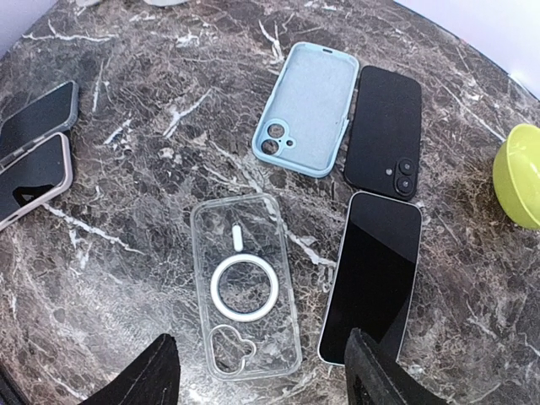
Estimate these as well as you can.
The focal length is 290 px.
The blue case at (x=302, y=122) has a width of 0.08 metres.
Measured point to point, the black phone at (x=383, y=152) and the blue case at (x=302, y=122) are 0.08 metres apart.
